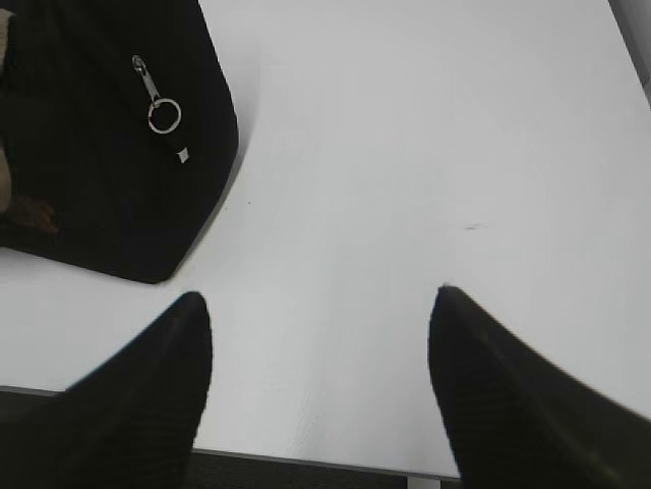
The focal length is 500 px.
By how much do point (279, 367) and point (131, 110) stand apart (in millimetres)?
201

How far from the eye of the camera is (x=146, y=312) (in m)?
0.382

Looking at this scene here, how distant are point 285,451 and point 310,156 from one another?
0.254m

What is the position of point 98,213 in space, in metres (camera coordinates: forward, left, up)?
(0.351, 0.160, 0.009)

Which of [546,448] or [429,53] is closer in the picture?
[546,448]

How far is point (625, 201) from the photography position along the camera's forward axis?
447 mm

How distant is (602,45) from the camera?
0.561 m

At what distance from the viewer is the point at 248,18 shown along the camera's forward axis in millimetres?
574

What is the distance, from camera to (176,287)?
0.393 metres

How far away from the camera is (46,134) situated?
0.309 m

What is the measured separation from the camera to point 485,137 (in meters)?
0.484

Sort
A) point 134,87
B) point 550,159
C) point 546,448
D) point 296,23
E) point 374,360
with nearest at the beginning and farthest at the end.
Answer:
point 546,448
point 134,87
point 374,360
point 550,159
point 296,23

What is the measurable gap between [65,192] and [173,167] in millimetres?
72

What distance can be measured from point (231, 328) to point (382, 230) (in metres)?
0.148

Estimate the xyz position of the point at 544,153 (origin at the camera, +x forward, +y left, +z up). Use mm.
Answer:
(475, -205, 69)

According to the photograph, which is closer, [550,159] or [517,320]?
[517,320]

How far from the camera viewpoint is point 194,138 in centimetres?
37.7
